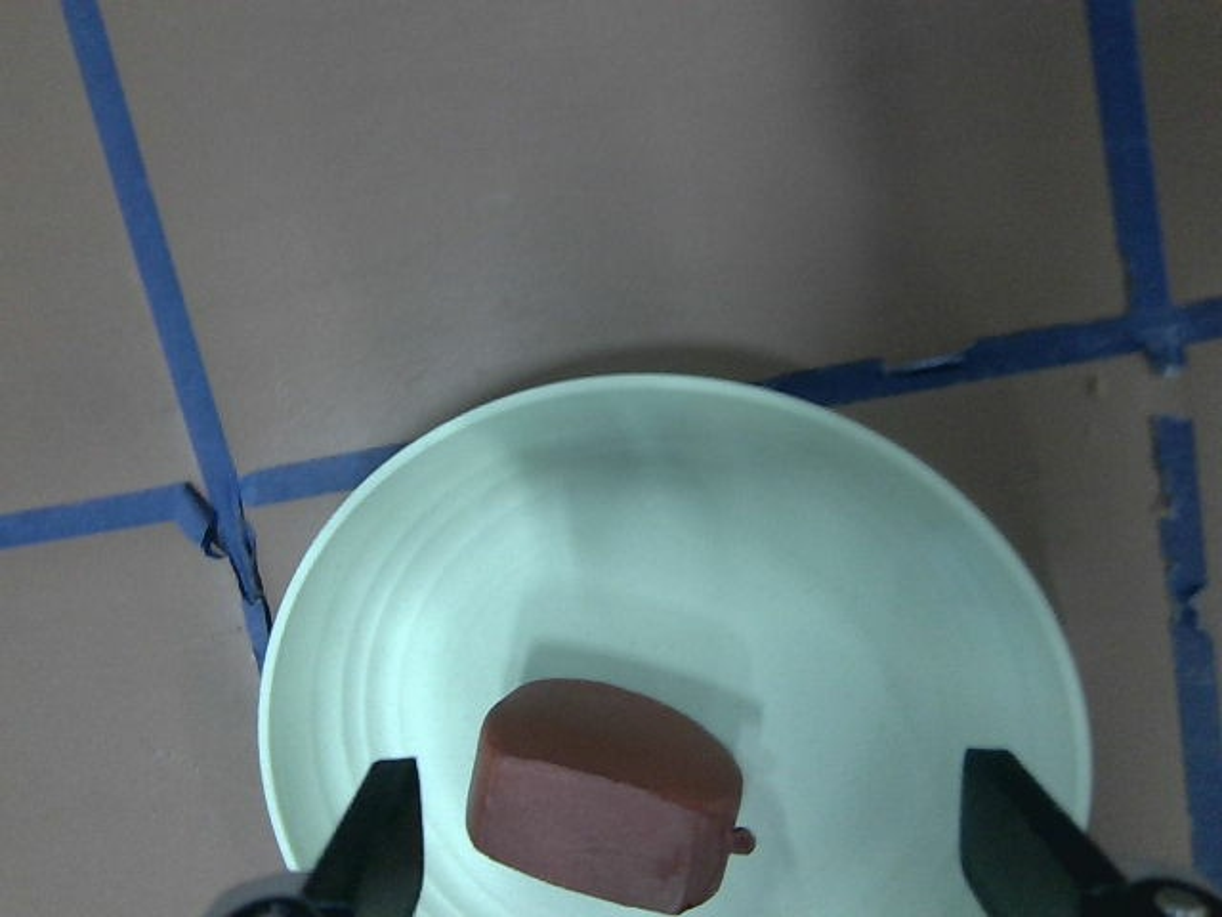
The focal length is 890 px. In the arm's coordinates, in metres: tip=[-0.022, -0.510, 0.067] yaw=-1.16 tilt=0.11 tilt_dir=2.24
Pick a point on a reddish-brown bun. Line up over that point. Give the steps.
Reddish-brown bun: at (606, 791)
Going straight down, the gripper lands at: (694, 647)
Error right in the image ≈ -0.017 m
Error up in the image ≈ -0.017 m
Image right, in the arm's axes = (cos(yaw), sin(yaw)) = (cos(-1.16), sin(-1.16)) = (0.399, -0.917)
Image up, in the arm's axes = (-sin(yaw), cos(yaw)) = (0.917, 0.399)
Move = error right × image right + error up × image up = -0.017 × (0.399, -0.917) + (-0.017) × (0.917, 0.399) = (-0.022, 0.009) m
Target = tip + move = (-0.022, -0.510) + (-0.022, 0.009) = (-0.044, -0.501) m
Length of the move = √((-0.022)² + 0.009²) = 0.024 m
Already lined up (within 0.02 m)? 0.024 ≥ 0.02, so no
